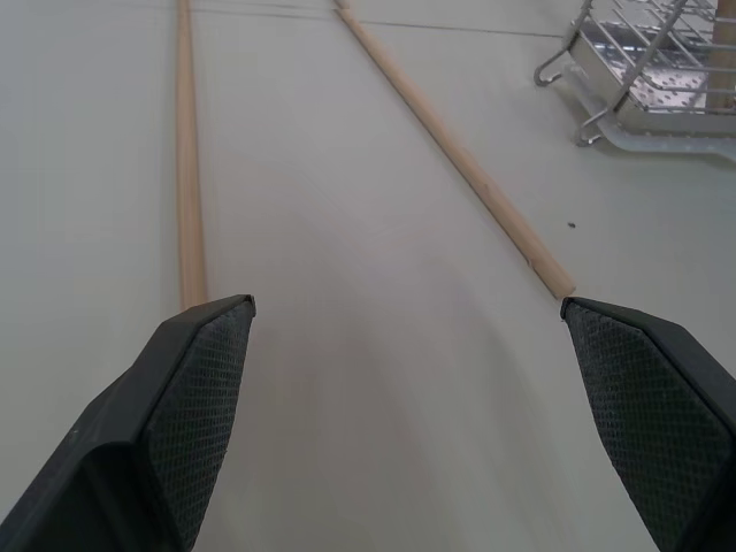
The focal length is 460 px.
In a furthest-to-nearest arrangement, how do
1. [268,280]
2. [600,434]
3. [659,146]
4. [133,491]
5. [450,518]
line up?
[659,146]
[268,280]
[450,518]
[600,434]
[133,491]

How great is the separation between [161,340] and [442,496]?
81 mm

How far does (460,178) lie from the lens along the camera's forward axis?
0.644 ft

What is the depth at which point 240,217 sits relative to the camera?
6.20 inches

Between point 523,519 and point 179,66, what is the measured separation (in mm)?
223

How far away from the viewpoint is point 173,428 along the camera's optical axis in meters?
0.063

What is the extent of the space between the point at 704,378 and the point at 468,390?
0.075 meters

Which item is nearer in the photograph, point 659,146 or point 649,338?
point 649,338

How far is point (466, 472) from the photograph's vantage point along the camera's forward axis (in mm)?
119

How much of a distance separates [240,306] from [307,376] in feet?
0.124

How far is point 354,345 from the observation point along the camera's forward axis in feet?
0.447

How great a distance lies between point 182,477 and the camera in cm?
6.5

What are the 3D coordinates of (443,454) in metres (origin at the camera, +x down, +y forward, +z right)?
(0.047, 0.121, 0.020)

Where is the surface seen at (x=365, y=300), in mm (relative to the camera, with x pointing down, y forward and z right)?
(8, 147, -1)

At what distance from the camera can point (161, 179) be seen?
0.528ft

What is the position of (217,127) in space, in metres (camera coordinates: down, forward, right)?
(-0.062, 0.186, -0.061)

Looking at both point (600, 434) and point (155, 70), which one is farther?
point (155, 70)

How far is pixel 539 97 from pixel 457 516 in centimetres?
23.1

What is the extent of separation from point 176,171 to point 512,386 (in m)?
0.137

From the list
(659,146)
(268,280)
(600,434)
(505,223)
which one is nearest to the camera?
(600,434)

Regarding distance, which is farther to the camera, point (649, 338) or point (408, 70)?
point (408, 70)

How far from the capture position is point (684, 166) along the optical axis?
0.802ft

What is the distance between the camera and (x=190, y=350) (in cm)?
6.9
